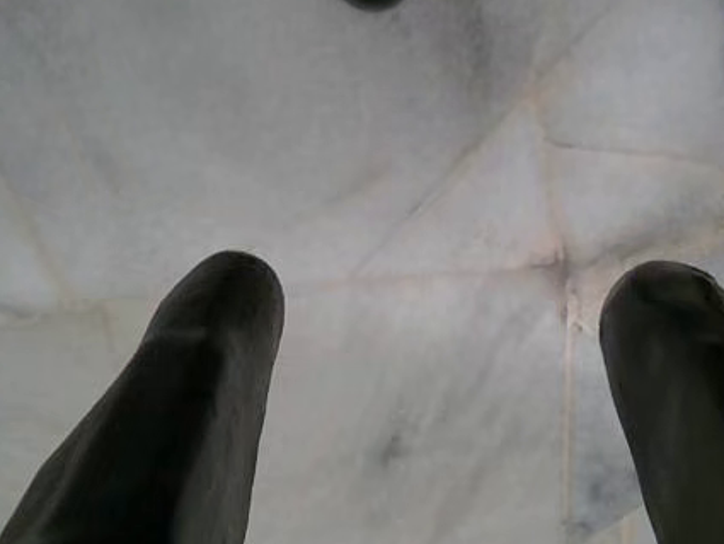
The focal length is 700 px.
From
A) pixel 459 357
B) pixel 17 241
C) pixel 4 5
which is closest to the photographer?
pixel 4 5

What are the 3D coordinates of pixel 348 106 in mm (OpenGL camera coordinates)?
(-10, 119, -501)

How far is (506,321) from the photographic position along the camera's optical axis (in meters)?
0.575

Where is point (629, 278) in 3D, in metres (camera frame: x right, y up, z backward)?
(0.038, -0.001, -0.096)

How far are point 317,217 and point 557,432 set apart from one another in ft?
0.969

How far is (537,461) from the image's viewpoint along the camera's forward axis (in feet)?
2.068

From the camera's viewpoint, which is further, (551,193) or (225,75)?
(551,193)

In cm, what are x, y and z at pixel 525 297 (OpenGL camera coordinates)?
(13.5, -2.1, -56.7)

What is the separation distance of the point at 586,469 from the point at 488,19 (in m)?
0.412

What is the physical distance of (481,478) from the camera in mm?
634

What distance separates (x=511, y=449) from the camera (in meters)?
0.624

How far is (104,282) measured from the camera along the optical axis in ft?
1.790

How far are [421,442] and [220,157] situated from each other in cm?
30.2

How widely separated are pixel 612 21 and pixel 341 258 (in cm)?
26.5

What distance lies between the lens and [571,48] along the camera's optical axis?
49.2 cm

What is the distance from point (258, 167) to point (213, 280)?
1.424 ft

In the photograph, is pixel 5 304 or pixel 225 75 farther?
pixel 5 304

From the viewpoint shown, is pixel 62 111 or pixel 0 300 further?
pixel 0 300

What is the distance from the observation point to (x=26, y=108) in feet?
1.619

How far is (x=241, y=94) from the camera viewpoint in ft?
1.621

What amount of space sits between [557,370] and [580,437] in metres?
0.076

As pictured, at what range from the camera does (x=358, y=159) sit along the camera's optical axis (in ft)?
1.690

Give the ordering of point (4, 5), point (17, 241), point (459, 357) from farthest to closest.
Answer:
point (459, 357)
point (17, 241)
point (4, 5)
